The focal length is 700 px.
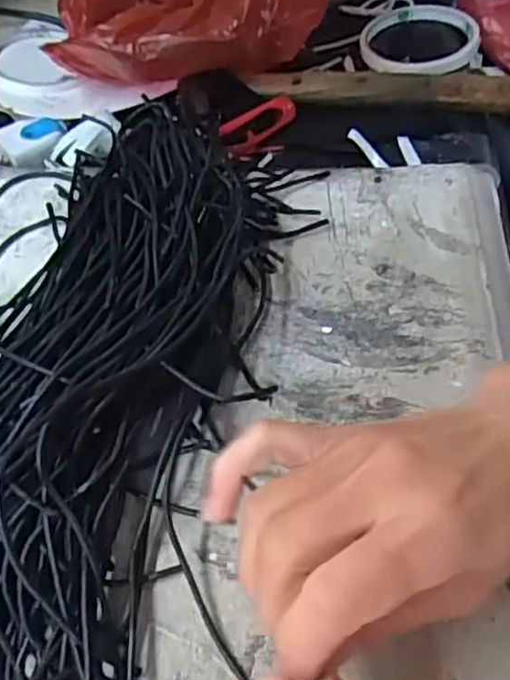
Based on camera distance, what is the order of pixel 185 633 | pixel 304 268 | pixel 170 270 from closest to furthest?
1. pixel 185 633
2. pixel 170 270
3. pixel 304 268

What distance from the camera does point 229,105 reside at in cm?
46.9

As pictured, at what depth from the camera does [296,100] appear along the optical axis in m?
0.477

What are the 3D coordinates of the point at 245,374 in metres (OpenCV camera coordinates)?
(-0.005, 0.016, 0.327)

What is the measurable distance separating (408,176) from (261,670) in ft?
0.904

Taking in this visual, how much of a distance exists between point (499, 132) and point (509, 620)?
339 mm

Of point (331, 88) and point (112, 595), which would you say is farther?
point (331, 88)

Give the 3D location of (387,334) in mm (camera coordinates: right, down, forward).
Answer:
(63, -3, 335)

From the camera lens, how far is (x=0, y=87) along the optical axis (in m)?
0.522

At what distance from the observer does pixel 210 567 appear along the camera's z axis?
0.271 metres

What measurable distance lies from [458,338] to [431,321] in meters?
0.015

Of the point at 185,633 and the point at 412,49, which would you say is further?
the point at 412,49

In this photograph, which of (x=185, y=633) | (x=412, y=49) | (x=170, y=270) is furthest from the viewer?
(x=412, y=49)

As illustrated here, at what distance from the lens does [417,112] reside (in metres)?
0.468

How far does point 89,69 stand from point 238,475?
36.2cm

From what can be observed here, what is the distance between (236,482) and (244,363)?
102mm

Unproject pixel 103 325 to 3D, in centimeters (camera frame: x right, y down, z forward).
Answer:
(-6.6, -0.6, 30.4)

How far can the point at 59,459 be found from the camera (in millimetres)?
272

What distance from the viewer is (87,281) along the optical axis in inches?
12.93

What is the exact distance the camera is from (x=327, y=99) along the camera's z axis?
47.7 cm

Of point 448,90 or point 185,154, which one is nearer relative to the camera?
point 185,154

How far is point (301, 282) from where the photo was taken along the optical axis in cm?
36.2

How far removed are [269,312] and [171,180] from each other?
8.7 centimetres
